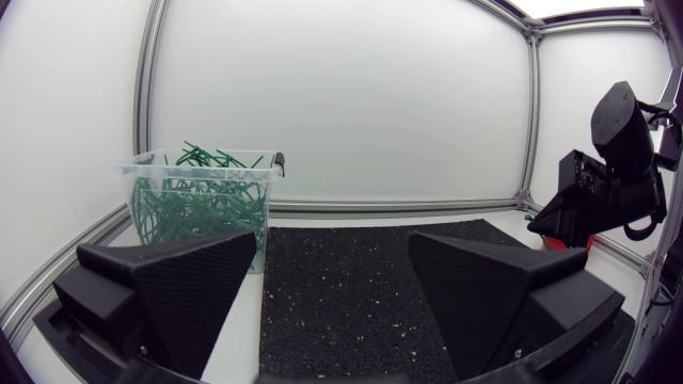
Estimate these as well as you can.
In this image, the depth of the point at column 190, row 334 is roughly 5.5 cm.
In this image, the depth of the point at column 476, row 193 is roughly 75.6 cm.
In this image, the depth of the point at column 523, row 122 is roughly 73.9 cm.
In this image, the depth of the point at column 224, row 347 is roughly 19.8 cm.
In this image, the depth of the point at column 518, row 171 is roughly 78.2 cm.
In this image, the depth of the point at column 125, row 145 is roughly 43.6 cm.
